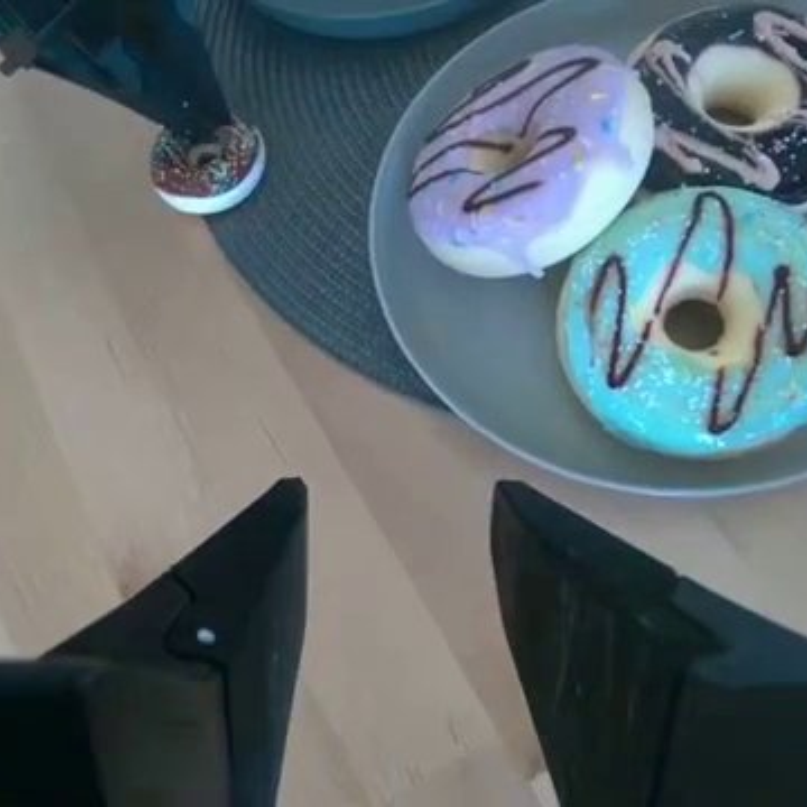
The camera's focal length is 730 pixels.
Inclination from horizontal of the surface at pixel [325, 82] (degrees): 0 degrees
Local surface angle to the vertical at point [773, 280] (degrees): 72 degrees
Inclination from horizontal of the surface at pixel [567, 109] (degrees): 29 degrees
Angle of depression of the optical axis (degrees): 70 degrees
